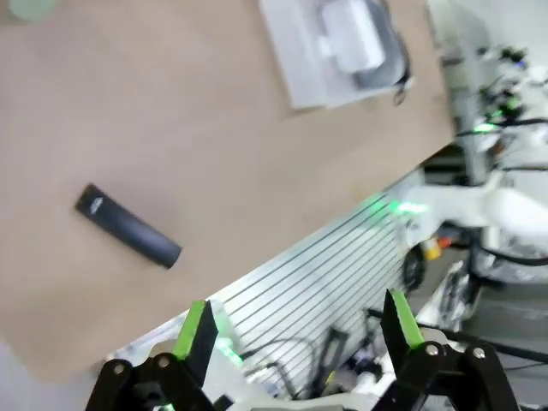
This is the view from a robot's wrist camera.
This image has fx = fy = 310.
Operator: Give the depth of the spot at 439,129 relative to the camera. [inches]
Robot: 32 inches
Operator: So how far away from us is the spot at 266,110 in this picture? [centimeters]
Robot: 43 centimeters
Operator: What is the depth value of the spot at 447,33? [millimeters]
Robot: 1408 millimeters
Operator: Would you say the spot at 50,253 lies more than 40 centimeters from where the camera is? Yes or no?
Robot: no
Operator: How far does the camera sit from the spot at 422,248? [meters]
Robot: 1.00 meters
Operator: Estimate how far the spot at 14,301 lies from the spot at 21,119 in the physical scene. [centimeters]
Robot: 19 centimeters
